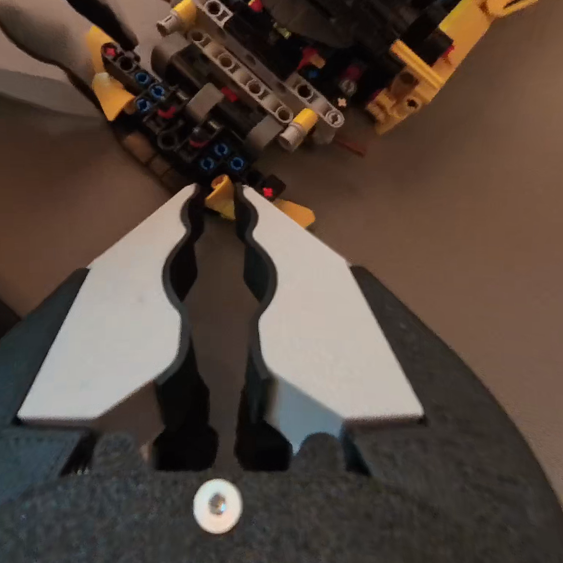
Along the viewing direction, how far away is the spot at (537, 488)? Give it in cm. About 6.5 centimetres from the camera.
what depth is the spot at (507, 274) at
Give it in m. About 0.202 metres from the camera.
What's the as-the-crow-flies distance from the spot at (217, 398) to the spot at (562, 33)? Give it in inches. Just about 10.3 inches.
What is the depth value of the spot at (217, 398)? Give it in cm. Close to 15.9 centimetres.
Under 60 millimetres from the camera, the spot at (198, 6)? No.
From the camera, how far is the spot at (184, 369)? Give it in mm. Maybe 73 millimetres.
